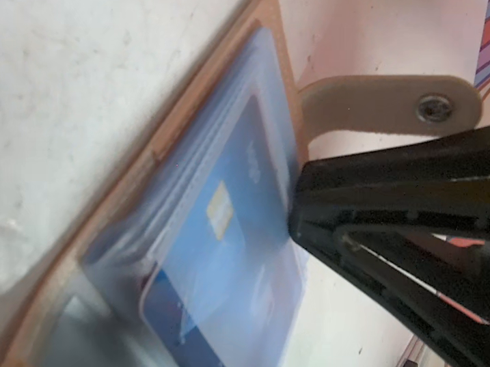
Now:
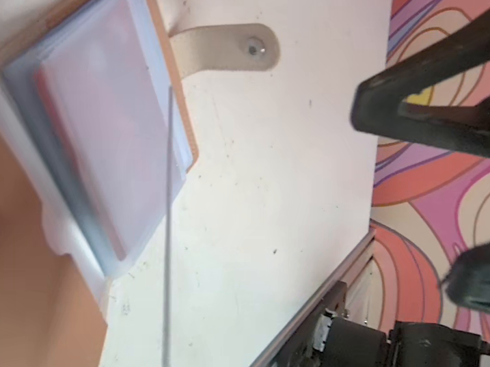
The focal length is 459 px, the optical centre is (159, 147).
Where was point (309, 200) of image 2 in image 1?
hidden
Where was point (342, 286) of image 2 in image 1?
[411, 366]
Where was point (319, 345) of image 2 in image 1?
out of view
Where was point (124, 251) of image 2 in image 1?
out of view
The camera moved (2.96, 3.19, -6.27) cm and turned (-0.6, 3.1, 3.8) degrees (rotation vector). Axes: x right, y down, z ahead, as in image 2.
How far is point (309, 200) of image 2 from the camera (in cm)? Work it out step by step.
In image 1: hidden, so can't triangulate
Depth by eye ~ 42.7 cm
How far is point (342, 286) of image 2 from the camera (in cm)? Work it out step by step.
In image 1: (411, 366)
Lens distortion: small, but non-square pixels can throw off triangulation
Depth by eye ~ 54.5 cm
